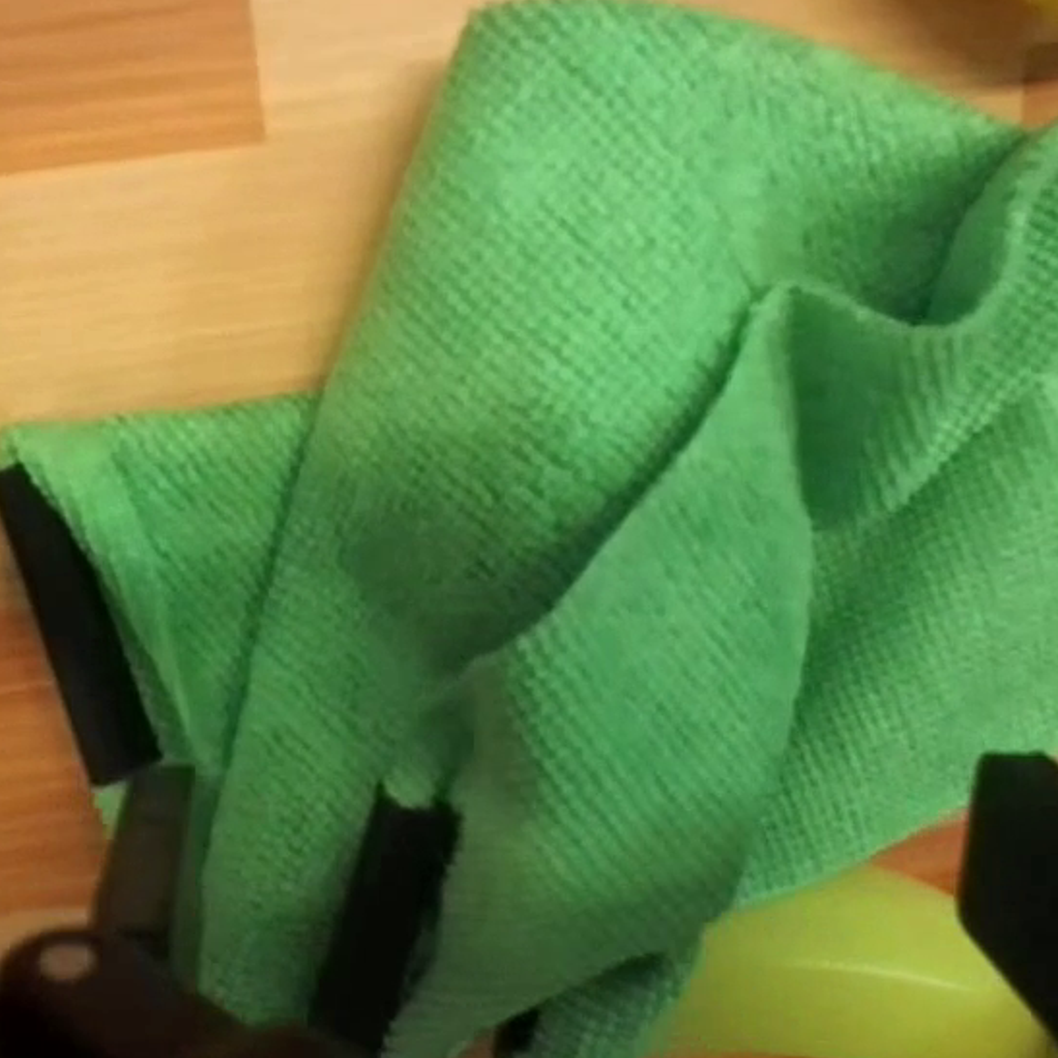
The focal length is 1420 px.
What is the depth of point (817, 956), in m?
0.21
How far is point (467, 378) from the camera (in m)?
0.18
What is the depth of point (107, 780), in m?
0.21
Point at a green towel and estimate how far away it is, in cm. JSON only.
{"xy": [706, 540], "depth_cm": 17.8}
